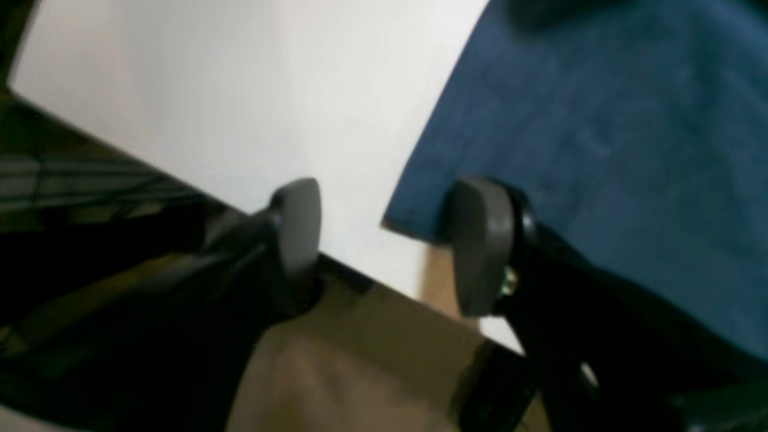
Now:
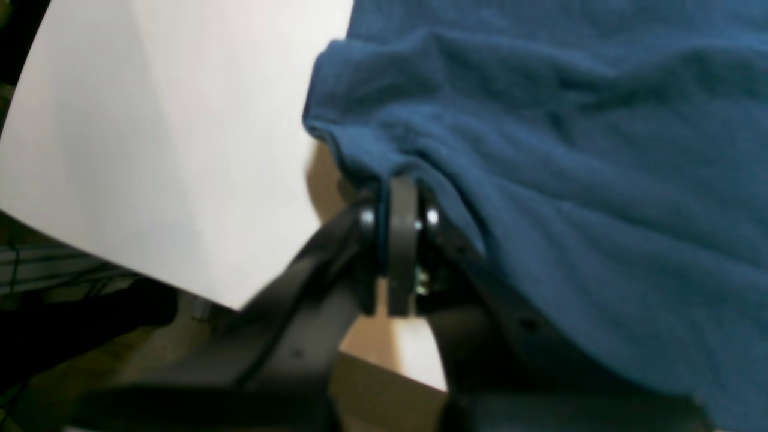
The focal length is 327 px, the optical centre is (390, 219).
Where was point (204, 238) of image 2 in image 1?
[312, 170]
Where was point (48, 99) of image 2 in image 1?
out of view
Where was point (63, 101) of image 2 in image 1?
out of view
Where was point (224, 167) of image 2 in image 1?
[347, 70]
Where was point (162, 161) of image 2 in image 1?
[257, 53]
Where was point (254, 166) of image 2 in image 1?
[392, 73]
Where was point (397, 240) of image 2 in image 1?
moved
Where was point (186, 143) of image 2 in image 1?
[293, 30]
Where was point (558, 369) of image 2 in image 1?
on the gripper
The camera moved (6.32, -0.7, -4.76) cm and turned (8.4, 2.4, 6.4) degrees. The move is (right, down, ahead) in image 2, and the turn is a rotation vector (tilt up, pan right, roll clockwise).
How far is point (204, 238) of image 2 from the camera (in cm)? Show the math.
Match in image 1: (312, 170)
Lens distortion: small
Corrected for the turn = (312, 170) rotated by (-8.4, -2.4, -6.4) degrees = (296, 228)
Parallax in x = 296 − 204 = 92 px
Pixels from centre = 296 − 390 = -94 px
Depth = (focal length × move right − pixels from centre × move ahead) / parallax = (327 × 6.32 − (-94) × (-4.76)) / 92 = (2066.64 − 447.44) / 92 = 1619.2 / 92 = 17.6 cm
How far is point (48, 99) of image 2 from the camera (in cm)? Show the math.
Match in image 1: out of view, so can't triangulate
Depth ≈ 18.9 cm
